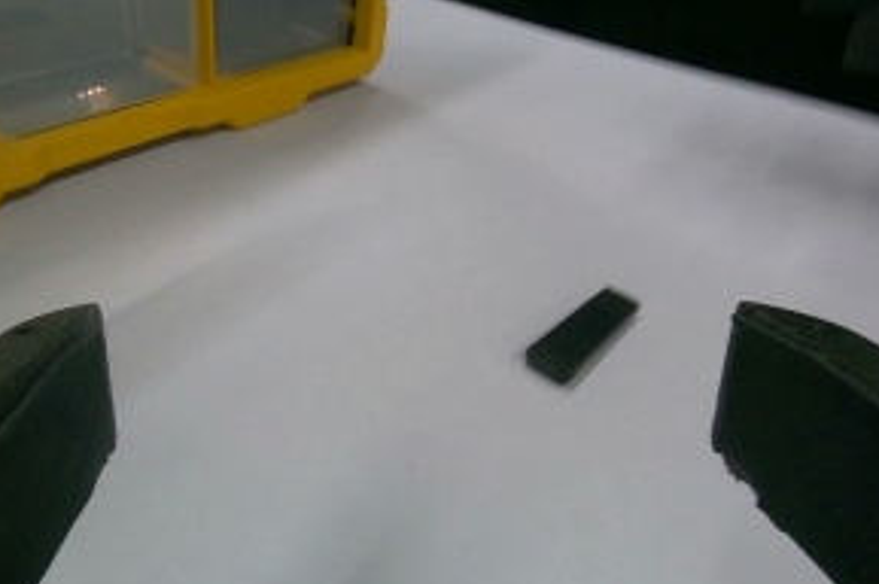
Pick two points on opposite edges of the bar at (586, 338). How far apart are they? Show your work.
Physical size: about 2.0 cm
Edges: (566, 318), (602, 354)
Apparent size = sqrt((602 - 566)^2 + (354 - 318)^2) = 51 px
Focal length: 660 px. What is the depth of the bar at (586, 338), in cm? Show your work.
Depth = focal length * physical size / apparent size = 660 * 2.0 / 51 = 25.9 cm
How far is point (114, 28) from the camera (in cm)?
30.5
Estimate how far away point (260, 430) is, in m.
0.210
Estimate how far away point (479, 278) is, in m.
0.288
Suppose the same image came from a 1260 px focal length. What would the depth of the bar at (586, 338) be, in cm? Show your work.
Depth = focal length * physical size / apparent size = 1260 * 2.0 / 51 = 49.4 cm
